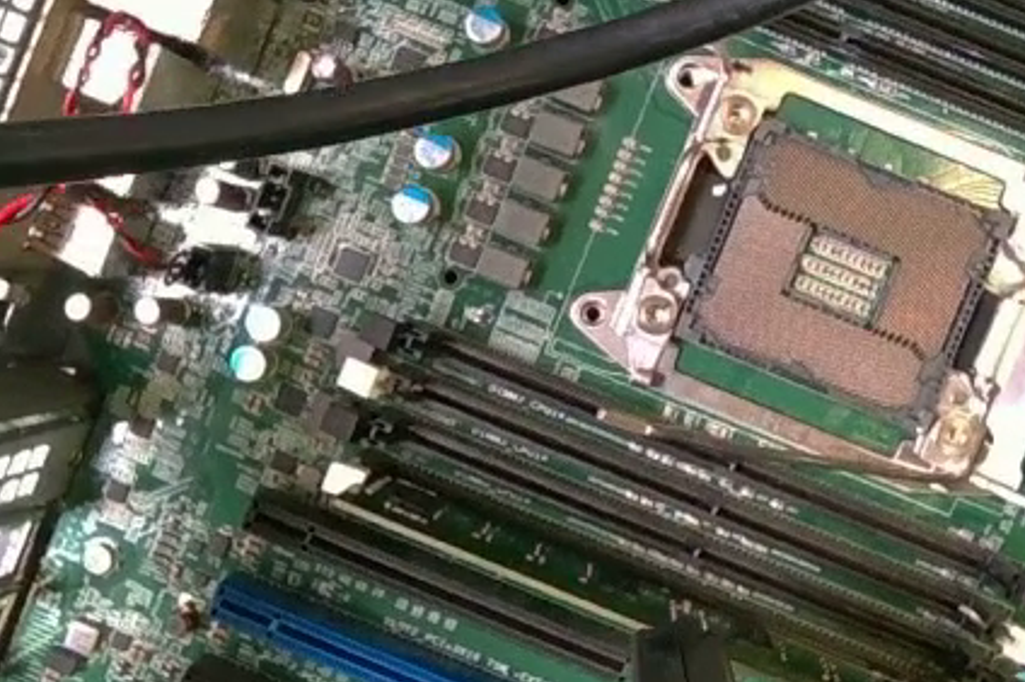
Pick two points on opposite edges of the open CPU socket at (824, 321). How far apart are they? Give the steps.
True span ≈ 7.7 cm
Endpoints: (776, 442), (908, 117)
Apparent span = √((908 − 776)² + (442 − 117)²) = 351 px
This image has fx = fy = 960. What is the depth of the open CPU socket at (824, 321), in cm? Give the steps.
Depth = focal length × true span ÷ apparent span = 960 × 7.7 ÷ 351 = 21.1 cm
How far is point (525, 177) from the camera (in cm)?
20.6
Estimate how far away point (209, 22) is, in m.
0.18
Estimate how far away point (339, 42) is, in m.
0.21
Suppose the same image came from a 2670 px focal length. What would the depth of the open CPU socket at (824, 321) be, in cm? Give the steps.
Depth = focal length × true span ÷ apparent span = 2670 × 7.7 ÷ 351 = 58.6 cm
